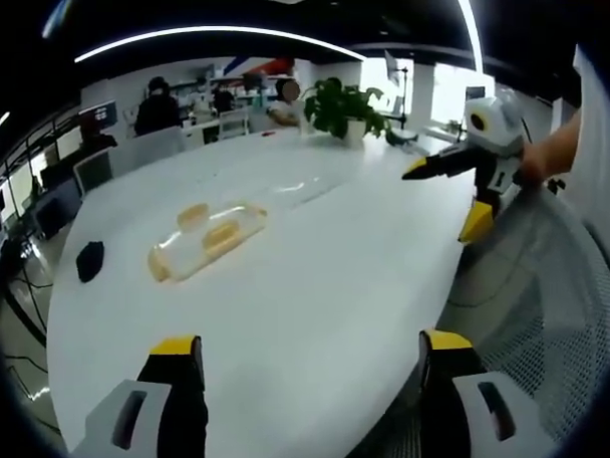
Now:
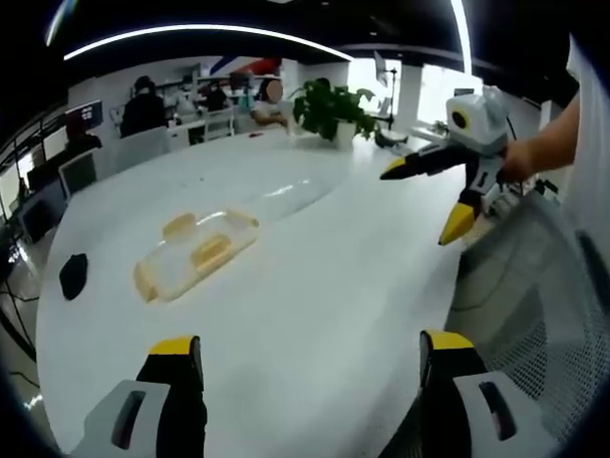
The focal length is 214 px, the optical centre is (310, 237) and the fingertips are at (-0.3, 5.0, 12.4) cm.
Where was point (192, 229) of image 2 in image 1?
[204, 218]
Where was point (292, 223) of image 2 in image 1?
[300, 214]
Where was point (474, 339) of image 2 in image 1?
[471, 334]
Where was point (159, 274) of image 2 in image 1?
[171, 256]
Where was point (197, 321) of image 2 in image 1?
[206, 306]
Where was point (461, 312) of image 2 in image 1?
[460, 307]
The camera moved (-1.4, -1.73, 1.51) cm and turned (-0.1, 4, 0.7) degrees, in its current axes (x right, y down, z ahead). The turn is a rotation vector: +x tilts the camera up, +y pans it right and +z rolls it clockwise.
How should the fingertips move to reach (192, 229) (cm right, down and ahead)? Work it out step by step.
Match in image 1: (204, 218)
Lens distortion: large, but it has little effect on this depth
Corrected for the turn = (204, 218) rotated by (0.1, -4, -0.7) degrees = (184, 218)
Disparity in y = 218 − 229 = -11 px
Pixels from centre = 218 − 237 = -19 px
Depth = (focal length × move down − pixels from centre × move ahead) ÷ disparity = (214 × (-1.73) − (-19) × 1.51) ÷ (-11) = (-370.22 − (-28.69)) ÷ (-11) = -341.53 ÷ (-11) = 31.0 cm
Right of the camera ≈ -19.2 cm
Down from the camera ≈ -1.3 cm
Offset = (right, down, depth) − fingertips = (-19.2, -1.3, 31.0) − (-0.3, 5.0, 12.4) = (-18.9, -6.3, 18.6) cm
Would the fingertips close on that exact spot? no
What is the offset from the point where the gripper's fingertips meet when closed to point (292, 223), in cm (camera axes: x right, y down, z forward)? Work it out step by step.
Match in image 1: (300, 214)
Lens distortion: small
Corrected for the turn = (300, 214) rotated by (0.1, -4, -0.7) degrees = (285, 214)
Disparity in y = 214 − 223 = -9 px, too small to triangulate
Depth ≈ 34.4 cm
Right of the camera = (x − centre x) × depth ÷ focal length = (292 − 310) × 34.4 ÷ 214 = -2.9 cm
Down from the camera = (y − centre y) × depth ÷ focal length = (223 − 237) × 34.4 ÷ 214 = -2.3 cm
Offset = (right, down, depth) − fingertips = (-2.9, -2.3, 34.4) − (-0.3, 5.0, 12.4) = (-2.6, -7.3, 22.0) cm
Would the fingertips close on that exact spot? no
